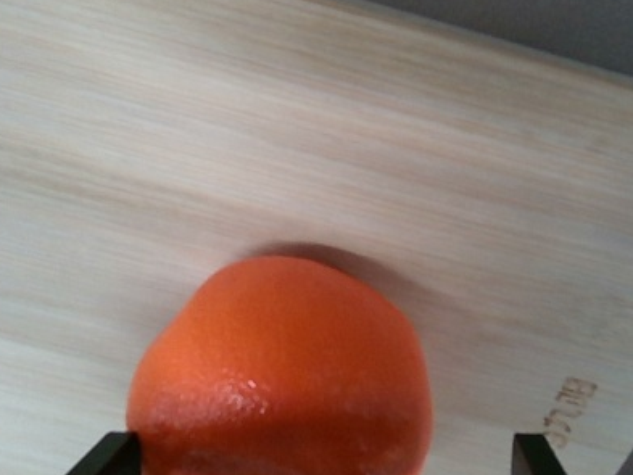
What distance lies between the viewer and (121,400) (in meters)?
0.210

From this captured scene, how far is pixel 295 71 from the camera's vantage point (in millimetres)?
149

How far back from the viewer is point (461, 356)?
0.183 m

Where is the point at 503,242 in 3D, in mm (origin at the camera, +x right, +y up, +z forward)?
(50, -1, 163)

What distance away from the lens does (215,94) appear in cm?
15.5

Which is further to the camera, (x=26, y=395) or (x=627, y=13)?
(x=26, y=395)

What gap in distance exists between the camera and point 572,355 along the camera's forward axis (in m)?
0.178

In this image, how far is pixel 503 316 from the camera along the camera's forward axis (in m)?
0.174

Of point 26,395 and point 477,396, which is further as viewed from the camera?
point 26,395

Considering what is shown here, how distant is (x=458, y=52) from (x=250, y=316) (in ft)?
0.255

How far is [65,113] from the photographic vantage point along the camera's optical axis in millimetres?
163

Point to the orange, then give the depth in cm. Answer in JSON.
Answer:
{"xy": [279, 401], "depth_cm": 13.5}

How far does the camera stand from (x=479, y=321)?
0.176 meters

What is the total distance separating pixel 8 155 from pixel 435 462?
0.159m

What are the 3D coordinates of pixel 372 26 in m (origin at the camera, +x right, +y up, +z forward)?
(0.013, 0.049, 0.143)

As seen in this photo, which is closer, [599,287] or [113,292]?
[599,287]

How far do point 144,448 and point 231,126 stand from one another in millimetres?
80

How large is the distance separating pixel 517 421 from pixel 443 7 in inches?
4.97
